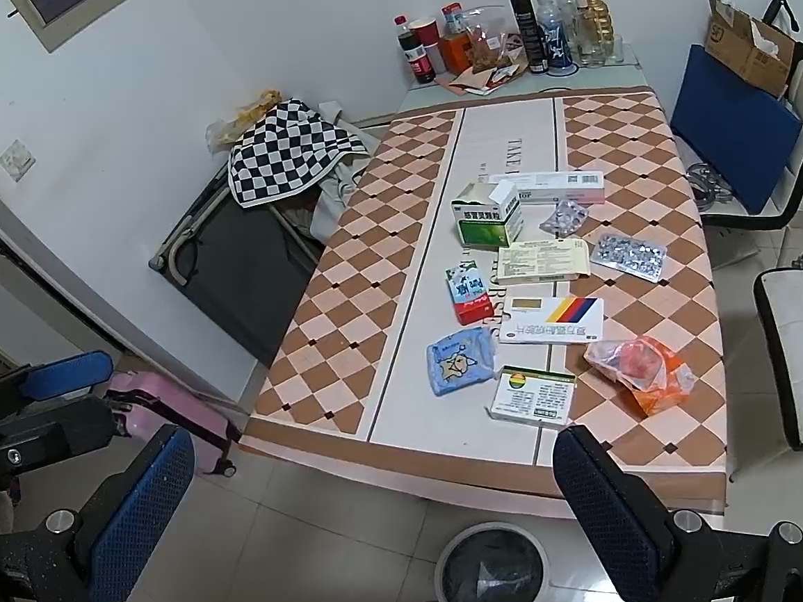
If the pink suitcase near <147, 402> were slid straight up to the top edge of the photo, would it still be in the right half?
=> no
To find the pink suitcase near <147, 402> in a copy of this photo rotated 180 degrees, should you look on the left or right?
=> right
